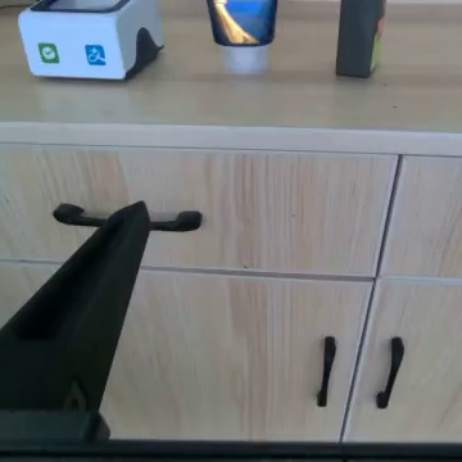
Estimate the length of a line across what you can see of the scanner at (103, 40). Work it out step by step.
Actual size ≈ 12.8 cm
Opposite edges: (22, 40), (163, 40)
Apparent size = 163 - 22 = 141 px
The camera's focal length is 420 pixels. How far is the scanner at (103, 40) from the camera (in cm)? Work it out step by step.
Distance from the camera = focal length * actual size / apparent size = 420 * 12.8 / 141 = 38.1 cm
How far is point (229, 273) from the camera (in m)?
0.39
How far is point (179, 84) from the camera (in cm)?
36.3
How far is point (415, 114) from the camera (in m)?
0.32
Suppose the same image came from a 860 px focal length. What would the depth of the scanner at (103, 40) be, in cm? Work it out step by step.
Distance from the camera = focal length * actual size / apparent size = 860 * 12.8 / 141 = 78.1 cm
